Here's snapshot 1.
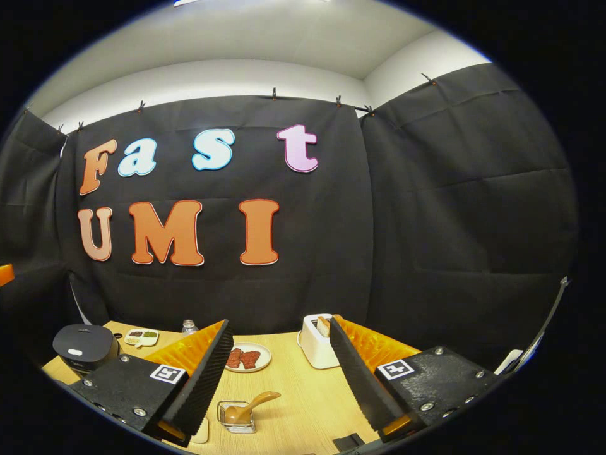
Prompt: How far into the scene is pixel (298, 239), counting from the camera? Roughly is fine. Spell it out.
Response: eighty-nine centimetres

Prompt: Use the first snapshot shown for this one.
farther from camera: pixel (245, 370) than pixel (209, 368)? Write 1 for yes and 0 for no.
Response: 1

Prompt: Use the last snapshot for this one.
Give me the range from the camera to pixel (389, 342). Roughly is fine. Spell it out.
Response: ten centimetres

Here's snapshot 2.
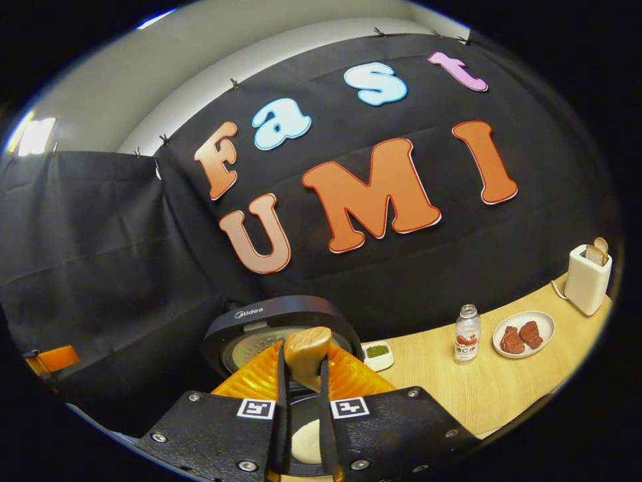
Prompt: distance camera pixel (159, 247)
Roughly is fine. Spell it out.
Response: seventy-six centimetres

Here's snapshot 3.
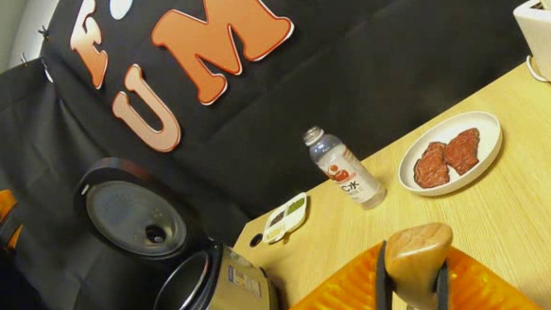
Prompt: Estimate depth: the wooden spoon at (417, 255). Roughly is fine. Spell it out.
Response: eleven centimetres

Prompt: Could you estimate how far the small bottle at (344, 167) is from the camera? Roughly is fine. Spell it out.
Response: fifty-two centimetres

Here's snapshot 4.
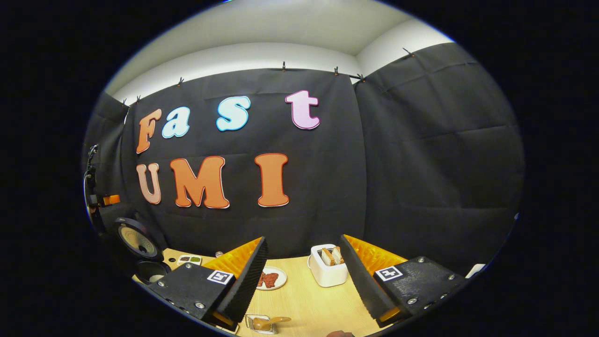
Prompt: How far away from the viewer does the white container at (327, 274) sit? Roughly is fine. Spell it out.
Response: forty-two centimetres

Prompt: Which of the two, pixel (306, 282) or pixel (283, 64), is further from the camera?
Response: pixel (283, 64)

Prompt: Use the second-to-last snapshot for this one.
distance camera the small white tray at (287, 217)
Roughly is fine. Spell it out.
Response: seventy-nine centimetres

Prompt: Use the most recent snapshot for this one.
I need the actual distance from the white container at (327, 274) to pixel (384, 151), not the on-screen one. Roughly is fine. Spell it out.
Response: seventy-four centimetres

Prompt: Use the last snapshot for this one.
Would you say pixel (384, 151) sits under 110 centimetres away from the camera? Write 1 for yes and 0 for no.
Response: 1

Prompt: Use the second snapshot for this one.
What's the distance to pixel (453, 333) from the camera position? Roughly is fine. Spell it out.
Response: fifty-two centimetres

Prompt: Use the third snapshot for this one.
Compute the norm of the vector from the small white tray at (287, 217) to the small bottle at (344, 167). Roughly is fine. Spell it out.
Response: thirty-three centimetres

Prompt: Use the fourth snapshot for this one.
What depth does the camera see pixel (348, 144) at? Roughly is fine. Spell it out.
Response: eighty-five centimetres

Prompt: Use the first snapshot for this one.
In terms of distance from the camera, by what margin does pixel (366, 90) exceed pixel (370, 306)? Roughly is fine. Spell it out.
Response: sixteen centimetres

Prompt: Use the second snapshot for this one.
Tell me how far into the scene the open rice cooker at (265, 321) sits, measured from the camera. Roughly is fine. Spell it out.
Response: twenty-two centimetres

